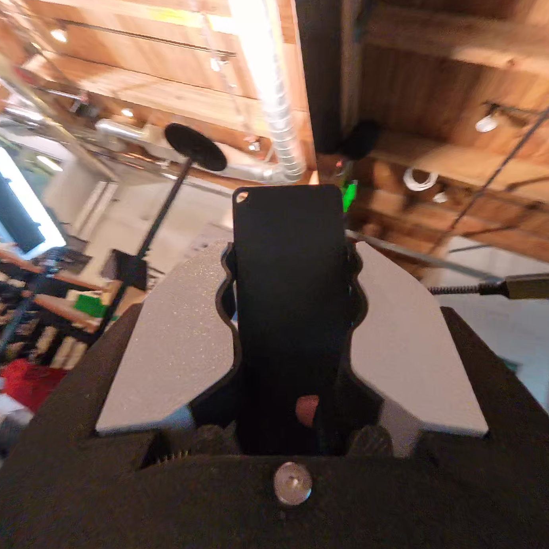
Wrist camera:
Need depth of the surface at 67,322 from the camera. In feet, please. Just the number.
=> 7.4
Find how much deeper the surface at 487,73 is than the surface at 528,0 in this image. In feet, please. Just the number.
=> 1.6
Need depth of the surface at 456,100 from the camera. In feet, please. Just the number.
=> 8.4
I want to know how far the surface at 318,15 is from the camera. In feet, please. Just the number.
=> 5.1
Can you tell how far the surface at 350,246 is from the camera in feet? Just the number.
=> 0.4
Checking: how far is the surface at 529,377 from my camera right now in feet? Just the number.
=> 13.3
